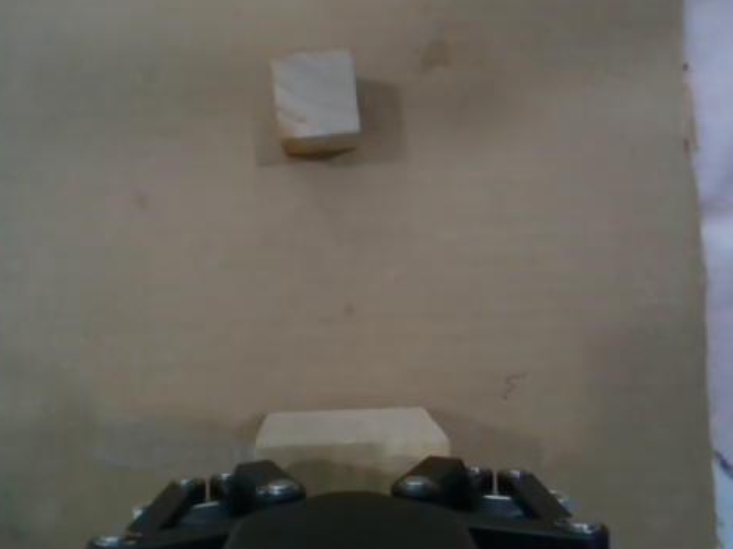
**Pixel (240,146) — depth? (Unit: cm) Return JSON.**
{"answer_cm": 28.7}

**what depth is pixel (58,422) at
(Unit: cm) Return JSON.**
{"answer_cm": 27.9}

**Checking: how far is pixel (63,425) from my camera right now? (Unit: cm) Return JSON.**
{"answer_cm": 27.9}

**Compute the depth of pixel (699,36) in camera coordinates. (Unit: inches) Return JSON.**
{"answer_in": 11.8}

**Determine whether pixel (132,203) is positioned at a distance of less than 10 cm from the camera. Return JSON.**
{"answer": false}

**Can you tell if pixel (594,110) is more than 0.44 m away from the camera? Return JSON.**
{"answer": false}

